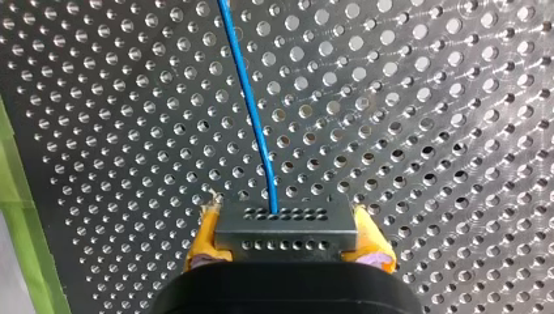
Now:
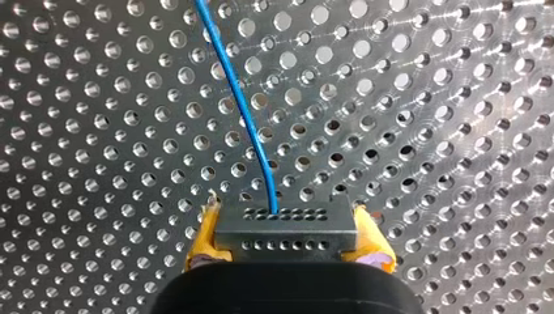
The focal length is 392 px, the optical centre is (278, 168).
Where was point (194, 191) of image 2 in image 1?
hidden
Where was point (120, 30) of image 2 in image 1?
[228, 81]
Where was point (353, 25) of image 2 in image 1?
[416, 76]
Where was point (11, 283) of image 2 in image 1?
[124, 277]
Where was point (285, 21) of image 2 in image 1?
[360, 73]
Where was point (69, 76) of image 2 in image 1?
[185, 115]
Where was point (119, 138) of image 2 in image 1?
[221, 163]
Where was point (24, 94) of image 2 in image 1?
[148, 129]
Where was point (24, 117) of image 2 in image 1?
[146, 146]
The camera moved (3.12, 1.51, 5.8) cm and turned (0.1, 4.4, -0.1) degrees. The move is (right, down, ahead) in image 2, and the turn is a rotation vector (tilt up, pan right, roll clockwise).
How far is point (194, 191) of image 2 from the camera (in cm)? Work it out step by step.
Same point in image 1: hidden, so can't triangulate
Depth ≈ 25.3 cm
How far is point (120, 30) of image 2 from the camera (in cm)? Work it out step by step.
Same point in image 1: (228, 81)
Lens distortion: small
Corrected for the turn = (228, 81) rotated by (-0.1, -4.4, 0.1) degrees = (197, 80)
Shift in x = 197 − 120 = 77 px
Pixels from centre = 197 − 278 = -81 px
Depth = (focal length × move right − pixels from centre × move ahead) / shift = (392 × 3.12 − (-81) × 5.8) / 77 = (1223.04 − (-469.8)) / 77 = 1692.84 / 77 = 22.0 cm
